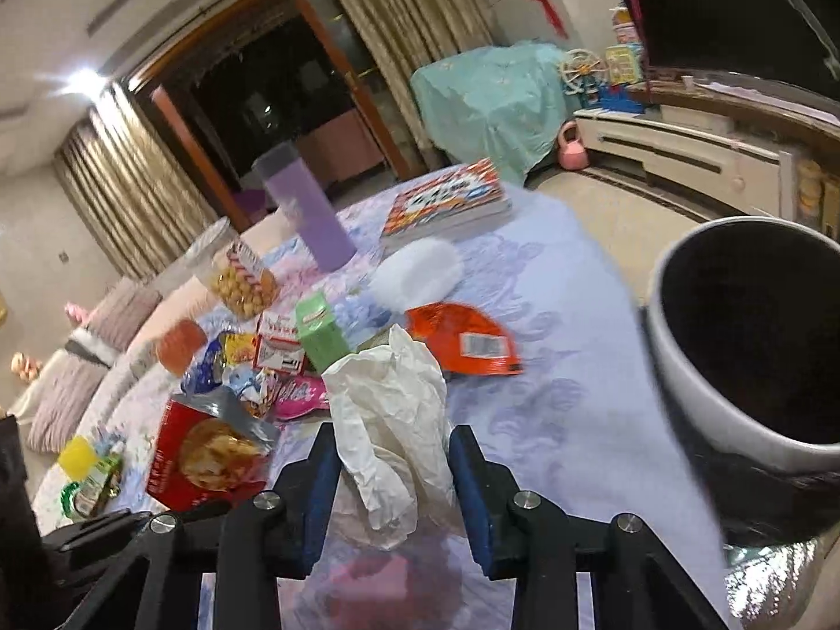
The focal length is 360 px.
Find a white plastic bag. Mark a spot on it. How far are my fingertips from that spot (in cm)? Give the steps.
Where the fingertips would meet: pixel (395, 439), depth ≈ 12.9 cm
White plastic bag: pixel (391, 419), depth ≈ 11.1 cm
Ahead = object depth − fingertip depth = 11.1 − 12.9 = -1.8 cm
Right of the fingertips ≈ -0.1 cm
Down from the fingertips ≈ -1.2 cm
Straight-line distance = √(ahead² + right² + down²) = √((-1.8)² + (-0.1)² + (-1.2)²) = 2.2 cm
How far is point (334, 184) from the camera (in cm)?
358.9
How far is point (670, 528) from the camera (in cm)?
10.0
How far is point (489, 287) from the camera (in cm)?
28.9
